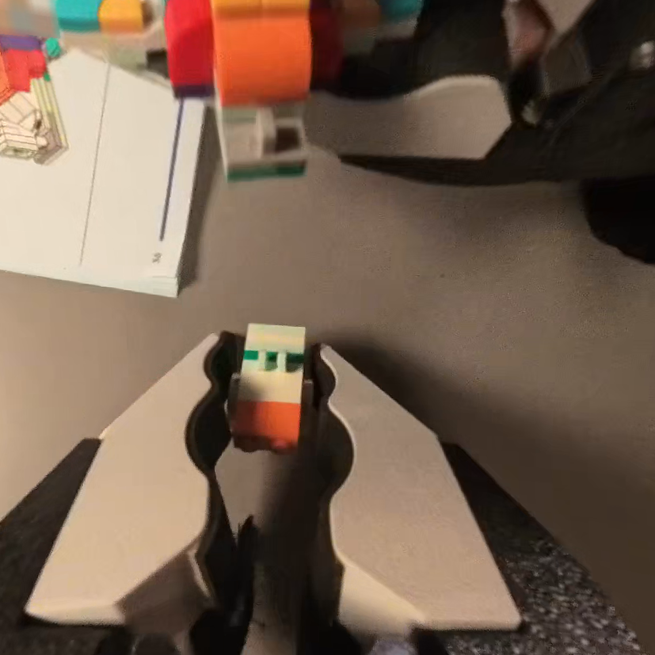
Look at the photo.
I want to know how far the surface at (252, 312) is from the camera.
~16 cm

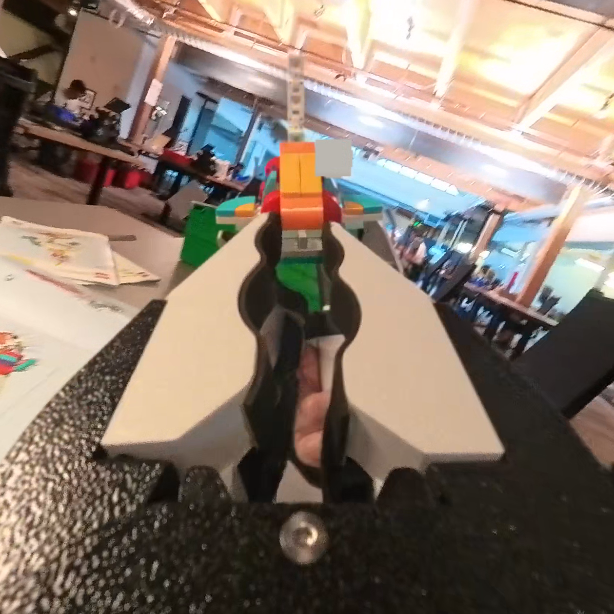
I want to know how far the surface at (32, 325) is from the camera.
~31 cm

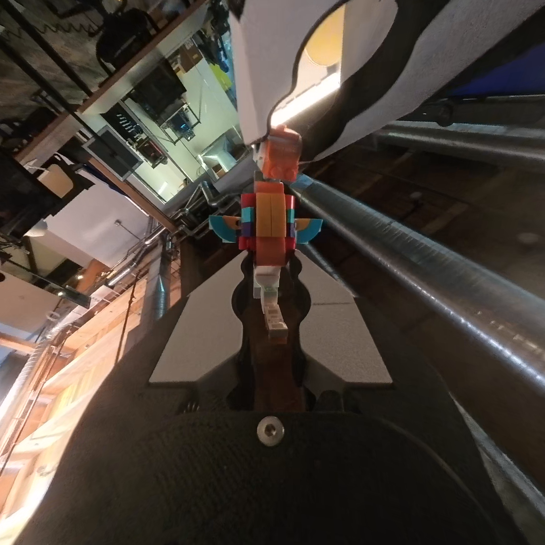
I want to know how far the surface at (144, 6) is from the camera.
~313 cm

